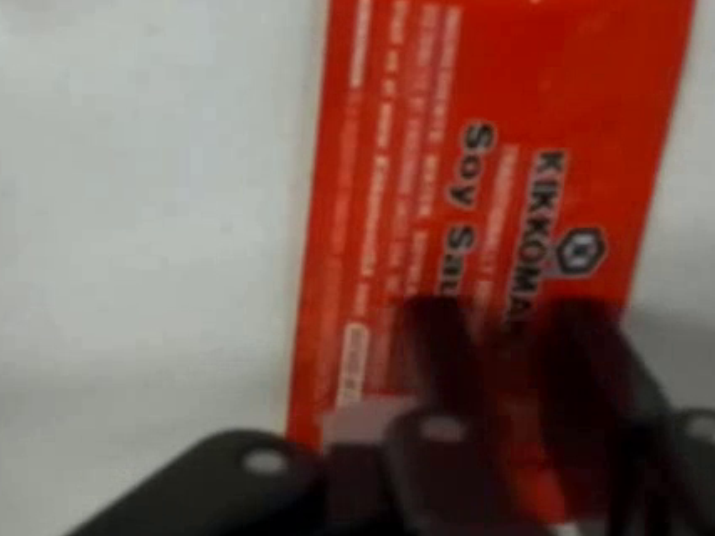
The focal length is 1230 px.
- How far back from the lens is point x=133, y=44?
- Maybe 16 centimeters.
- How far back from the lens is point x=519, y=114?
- Maybe 16 centimeters.
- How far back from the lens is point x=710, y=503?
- Maybe 12 centimeters.
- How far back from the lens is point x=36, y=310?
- Maybe 17 centimeters.
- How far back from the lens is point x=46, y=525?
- Maybe 19 centimeters.
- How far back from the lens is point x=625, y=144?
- Maybe 16 centimeters.
